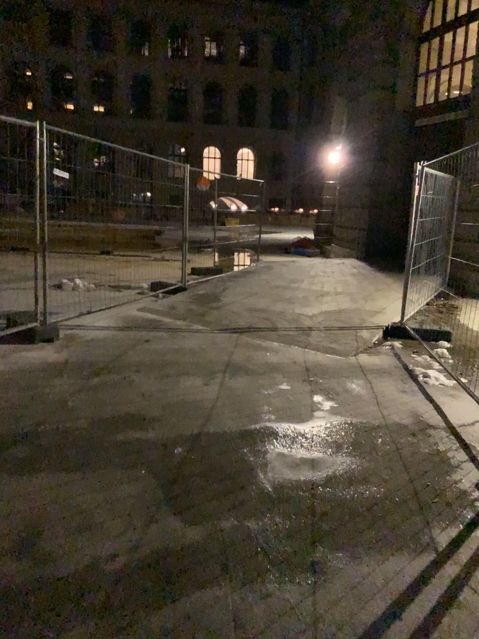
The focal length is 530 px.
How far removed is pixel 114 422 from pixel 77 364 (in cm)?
120

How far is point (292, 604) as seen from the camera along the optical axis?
1858mm

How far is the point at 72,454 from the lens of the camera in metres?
2.84

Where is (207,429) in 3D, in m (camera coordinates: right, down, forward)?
(-0.19, 0.72, 3.25)

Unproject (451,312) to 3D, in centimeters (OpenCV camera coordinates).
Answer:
(197, 0, 492)

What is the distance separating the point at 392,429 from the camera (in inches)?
136

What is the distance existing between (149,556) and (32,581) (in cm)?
43

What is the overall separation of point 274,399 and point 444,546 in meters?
1.75

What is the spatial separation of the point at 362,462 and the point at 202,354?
7.10 ft

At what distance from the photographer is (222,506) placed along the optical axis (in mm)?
2439

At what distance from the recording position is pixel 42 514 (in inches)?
89.8

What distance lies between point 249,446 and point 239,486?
0.45 meters

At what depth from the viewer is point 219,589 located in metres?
1.91

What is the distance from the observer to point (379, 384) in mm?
4348

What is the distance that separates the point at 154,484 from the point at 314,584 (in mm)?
945

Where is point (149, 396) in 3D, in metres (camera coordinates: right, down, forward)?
(-0.62, 0.59, 3.73)

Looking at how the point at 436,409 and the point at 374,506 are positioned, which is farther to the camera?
the point at 436,409

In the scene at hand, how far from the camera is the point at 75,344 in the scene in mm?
4859

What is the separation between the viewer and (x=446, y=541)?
227 centimetres
